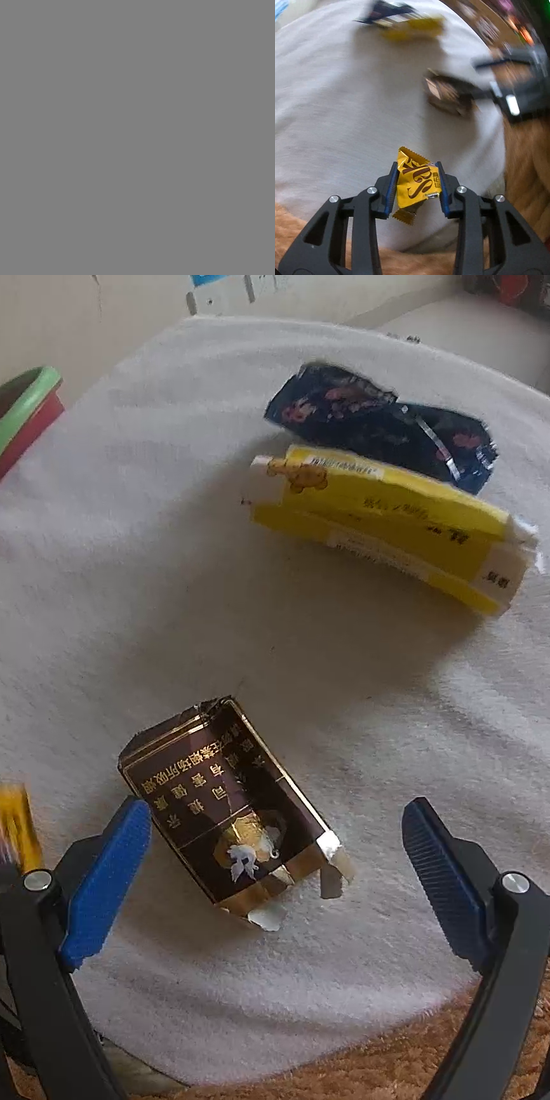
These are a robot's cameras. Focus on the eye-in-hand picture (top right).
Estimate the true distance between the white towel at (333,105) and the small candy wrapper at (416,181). Close to 0.116 metres.
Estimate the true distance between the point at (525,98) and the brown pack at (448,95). Close to 0.091 metres.
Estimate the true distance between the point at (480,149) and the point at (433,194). Close to 0.116 metres.
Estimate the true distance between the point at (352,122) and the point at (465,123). Close to 0.139 metres.
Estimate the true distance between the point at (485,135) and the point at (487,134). Close to 0.005 metres.
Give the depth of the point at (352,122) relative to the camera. I'd estimate 0.125 metres.
